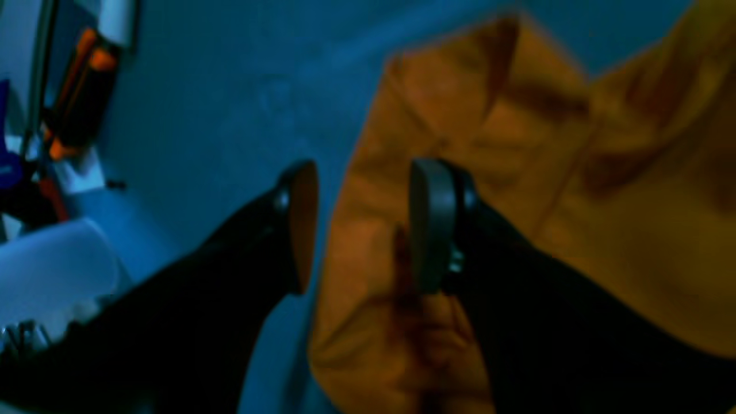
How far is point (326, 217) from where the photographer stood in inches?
6.57

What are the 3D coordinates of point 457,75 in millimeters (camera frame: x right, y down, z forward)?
(32, -51, 118)

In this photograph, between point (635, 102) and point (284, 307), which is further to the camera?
point (284, 307)

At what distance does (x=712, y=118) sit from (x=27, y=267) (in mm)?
429

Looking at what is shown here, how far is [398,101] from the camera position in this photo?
122 mm

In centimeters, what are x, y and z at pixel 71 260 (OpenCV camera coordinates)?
(-27.5, 4.5, 27.9)

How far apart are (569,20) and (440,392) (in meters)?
0.17

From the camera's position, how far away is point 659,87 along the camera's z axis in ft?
0.30

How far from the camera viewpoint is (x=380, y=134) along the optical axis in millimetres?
129

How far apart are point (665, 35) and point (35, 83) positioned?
0.47 metres

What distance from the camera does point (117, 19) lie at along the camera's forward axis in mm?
193

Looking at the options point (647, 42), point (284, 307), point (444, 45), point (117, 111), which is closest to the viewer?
point (647, 42)

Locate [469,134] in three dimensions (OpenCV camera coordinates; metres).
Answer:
(0.036, -0.029, 0.117)

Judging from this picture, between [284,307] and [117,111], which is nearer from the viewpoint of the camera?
[284,307]

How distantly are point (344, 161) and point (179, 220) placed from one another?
15.9 centimetres

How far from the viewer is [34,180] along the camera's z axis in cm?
32.7

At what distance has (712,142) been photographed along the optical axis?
91 mm

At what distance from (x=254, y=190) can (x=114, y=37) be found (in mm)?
134

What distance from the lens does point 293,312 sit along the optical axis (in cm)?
19.9

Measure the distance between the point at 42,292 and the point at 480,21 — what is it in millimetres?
385

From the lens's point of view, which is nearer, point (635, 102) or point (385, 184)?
point (635, 102)

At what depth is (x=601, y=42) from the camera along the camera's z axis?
0.321 ft

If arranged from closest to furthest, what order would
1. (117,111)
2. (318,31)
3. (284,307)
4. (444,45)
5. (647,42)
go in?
1. (647,42)
2. (444,45)
3. (318,31)
4. (284,307)
5. (117,111)
